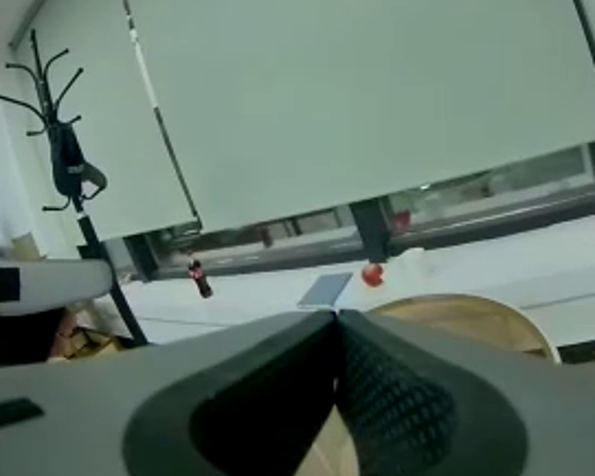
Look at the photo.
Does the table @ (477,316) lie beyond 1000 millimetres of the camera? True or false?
False.

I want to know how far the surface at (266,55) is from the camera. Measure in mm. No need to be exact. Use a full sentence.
The z-distance from the camera to the surface at (266,55) is 1106 millimetres.

